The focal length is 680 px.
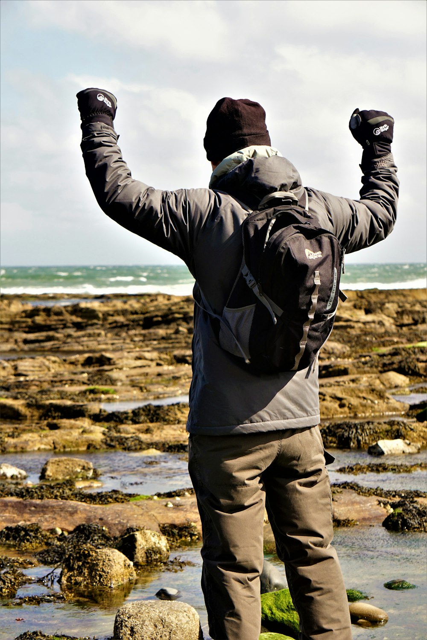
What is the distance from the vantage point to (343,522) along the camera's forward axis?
575 centimetres

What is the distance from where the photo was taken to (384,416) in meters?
11.0

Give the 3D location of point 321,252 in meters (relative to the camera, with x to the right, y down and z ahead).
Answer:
(0.41, -0.26, 2.57)

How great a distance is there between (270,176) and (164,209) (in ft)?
1.46

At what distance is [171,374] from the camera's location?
1592 cm

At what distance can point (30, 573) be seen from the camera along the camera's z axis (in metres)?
4.73

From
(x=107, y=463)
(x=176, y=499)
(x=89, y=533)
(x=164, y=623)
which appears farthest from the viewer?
(x=107, y=463)

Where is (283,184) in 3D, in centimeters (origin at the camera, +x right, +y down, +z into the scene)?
(28, -54, 271)

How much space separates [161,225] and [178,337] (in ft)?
72.2

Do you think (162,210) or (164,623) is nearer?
(162,210)

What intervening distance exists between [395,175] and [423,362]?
42.7ft

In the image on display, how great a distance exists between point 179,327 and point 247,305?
2413cm

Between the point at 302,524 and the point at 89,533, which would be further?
the point at 89,533

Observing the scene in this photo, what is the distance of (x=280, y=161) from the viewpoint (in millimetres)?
2725

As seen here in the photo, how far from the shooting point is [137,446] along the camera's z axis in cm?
933

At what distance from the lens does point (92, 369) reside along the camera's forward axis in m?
17.9

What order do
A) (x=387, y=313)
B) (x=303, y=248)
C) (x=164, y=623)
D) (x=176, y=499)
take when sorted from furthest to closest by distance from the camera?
(x=387, y=313) > (x=176, y=499) > (x=164, y=623) > (x=303, y=248)

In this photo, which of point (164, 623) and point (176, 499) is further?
point (176, 499)

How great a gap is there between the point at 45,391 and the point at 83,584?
10.1m

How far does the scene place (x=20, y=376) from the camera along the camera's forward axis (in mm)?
17156

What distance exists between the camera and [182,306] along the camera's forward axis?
34594 mm

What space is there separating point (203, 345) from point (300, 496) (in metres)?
0.74

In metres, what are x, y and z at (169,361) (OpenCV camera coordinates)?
(-1.21, 1.14, 18.45)
